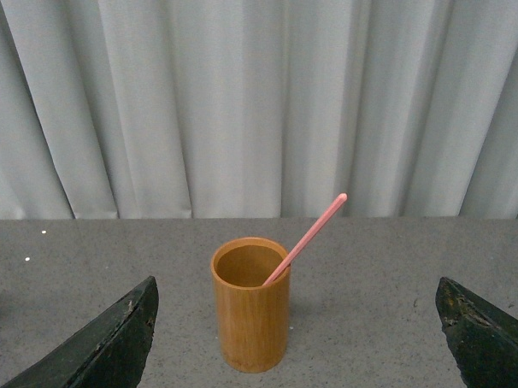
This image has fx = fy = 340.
if the holder at (250, 303) stays where it is, does the gripper have to go left to line up with it? Yes or no? -> yes
Need to move the gripper toward the chopstick at (306, 238) — which way sideways should it go? -> right
Which direction in the image, down or up, should the chopstick at (306, 238) be moved toward the holder at (250, 303)? -> down
Would a 10 centimetres advance along the gripper axis leave the fingertips short of the level of the holder at (250, 303)? Yes or no? -> yes
